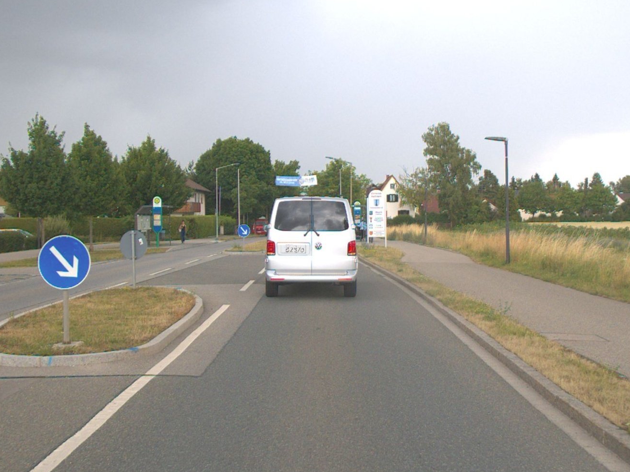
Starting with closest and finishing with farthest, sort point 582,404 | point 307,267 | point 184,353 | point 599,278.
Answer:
1. point 582,404
2. point 184,353
3. point 307,267
4. point 599,278

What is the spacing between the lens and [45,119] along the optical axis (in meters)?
36.9

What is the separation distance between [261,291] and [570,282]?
7.44 m

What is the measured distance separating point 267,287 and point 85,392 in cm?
1124

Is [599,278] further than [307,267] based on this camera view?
Yes

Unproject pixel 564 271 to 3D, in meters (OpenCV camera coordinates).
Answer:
(6.67, 0.89, 20.58)

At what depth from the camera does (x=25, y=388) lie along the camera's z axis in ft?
24.2

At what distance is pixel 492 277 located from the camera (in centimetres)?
2106

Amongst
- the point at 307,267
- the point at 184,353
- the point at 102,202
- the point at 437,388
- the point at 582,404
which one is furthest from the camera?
the point at 102,202

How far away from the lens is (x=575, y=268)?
2067 cm

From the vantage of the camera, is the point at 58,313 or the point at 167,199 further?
the point at 167,199

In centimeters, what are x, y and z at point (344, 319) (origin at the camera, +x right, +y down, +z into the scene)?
(47, 125, 1226)

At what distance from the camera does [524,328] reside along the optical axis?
34.1ft

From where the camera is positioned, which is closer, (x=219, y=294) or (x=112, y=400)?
(x=112, y=400)

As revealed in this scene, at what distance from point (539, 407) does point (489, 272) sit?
16878mm

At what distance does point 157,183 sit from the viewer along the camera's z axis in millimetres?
52555

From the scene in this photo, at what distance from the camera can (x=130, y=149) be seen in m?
54.1

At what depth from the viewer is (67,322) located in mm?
11535

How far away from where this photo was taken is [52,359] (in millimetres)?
8446

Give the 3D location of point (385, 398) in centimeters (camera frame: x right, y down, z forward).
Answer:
(61, 135, 674)

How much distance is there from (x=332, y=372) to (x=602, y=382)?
260 centimetres

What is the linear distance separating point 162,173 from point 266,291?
125ft

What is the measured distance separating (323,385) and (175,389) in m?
1.35
